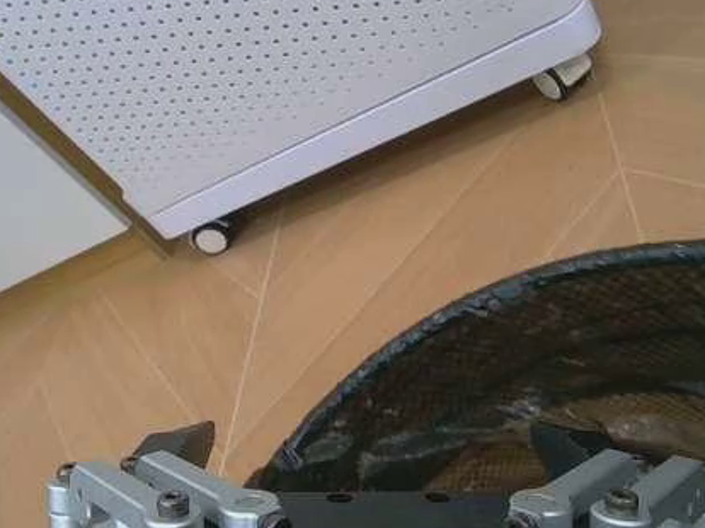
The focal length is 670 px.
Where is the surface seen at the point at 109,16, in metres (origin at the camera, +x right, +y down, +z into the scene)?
(-0.231, -0.236, 0.636)

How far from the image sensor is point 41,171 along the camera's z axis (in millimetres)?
827

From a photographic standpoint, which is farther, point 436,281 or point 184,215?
point 184,215

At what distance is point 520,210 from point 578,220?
0.204ft

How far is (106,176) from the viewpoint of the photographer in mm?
834

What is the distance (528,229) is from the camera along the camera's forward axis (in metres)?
0.604

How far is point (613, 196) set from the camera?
57.4 centimetres

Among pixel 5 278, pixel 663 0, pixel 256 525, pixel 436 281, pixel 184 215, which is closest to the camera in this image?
pixel 256 525

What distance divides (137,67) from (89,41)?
5.0 cm

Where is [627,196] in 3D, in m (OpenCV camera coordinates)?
(0.231, -0.056, 0.565)

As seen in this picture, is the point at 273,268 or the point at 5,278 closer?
the point at 273,268

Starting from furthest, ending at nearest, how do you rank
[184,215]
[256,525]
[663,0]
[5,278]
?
1. [5,278]
2. [184,215]
3. [663,0]
4. [256,525]

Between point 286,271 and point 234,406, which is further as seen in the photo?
point 286,271

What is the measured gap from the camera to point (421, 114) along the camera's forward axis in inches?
27.30

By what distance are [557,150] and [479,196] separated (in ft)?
0.281

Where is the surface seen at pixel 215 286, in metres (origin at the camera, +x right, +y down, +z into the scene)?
(-0.170, 0.029, 0.829)

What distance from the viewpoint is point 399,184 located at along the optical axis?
0.757 metres

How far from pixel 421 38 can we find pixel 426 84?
4.9 centimetres

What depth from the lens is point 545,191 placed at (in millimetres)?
623

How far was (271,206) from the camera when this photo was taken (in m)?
0.877

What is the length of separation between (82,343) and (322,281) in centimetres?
41.1

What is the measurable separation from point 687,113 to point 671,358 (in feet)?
1.481

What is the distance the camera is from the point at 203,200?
79.5cm
